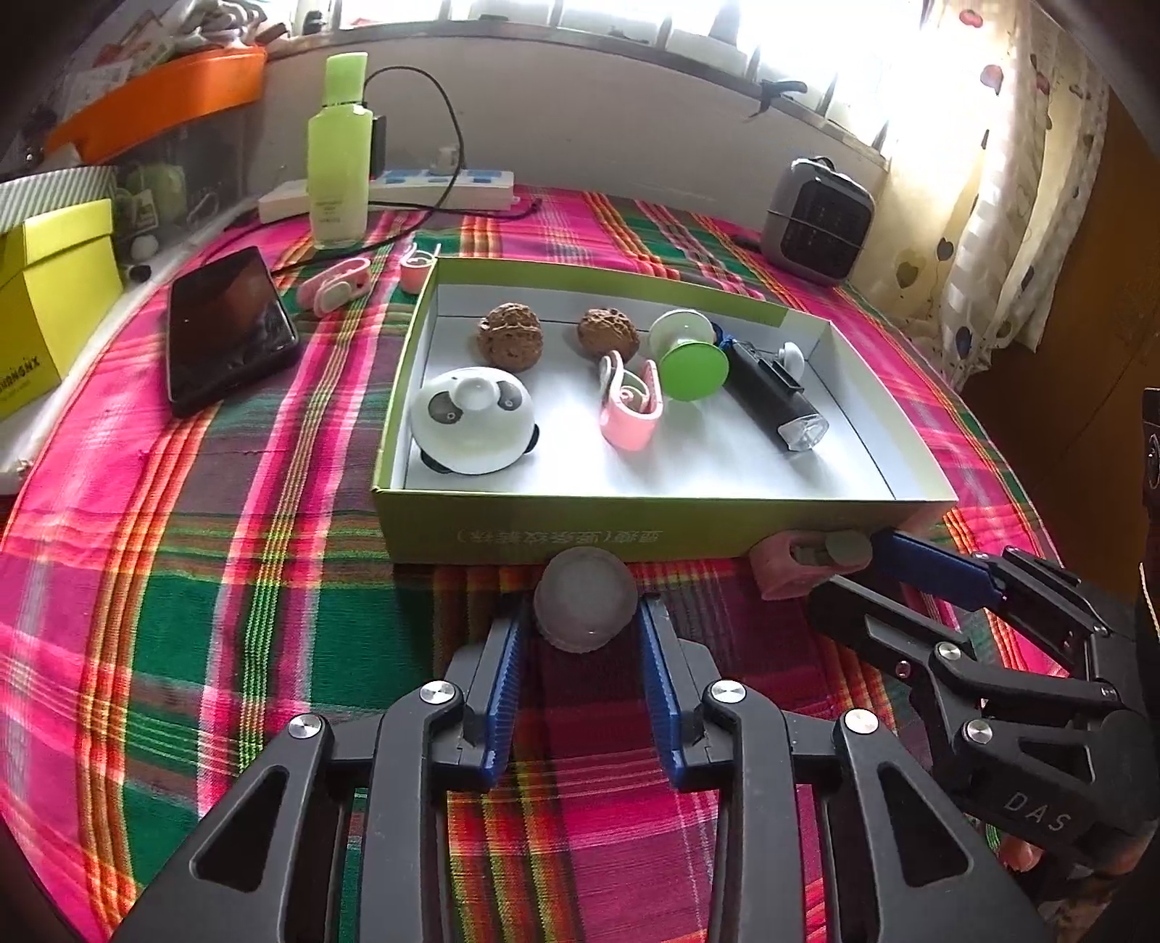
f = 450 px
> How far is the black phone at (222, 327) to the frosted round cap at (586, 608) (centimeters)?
23.1 cm
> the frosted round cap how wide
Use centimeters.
3.0 cm
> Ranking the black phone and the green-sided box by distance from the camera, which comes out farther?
the black phone
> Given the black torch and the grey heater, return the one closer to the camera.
the black torch
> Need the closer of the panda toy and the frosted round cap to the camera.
the frosted round cap
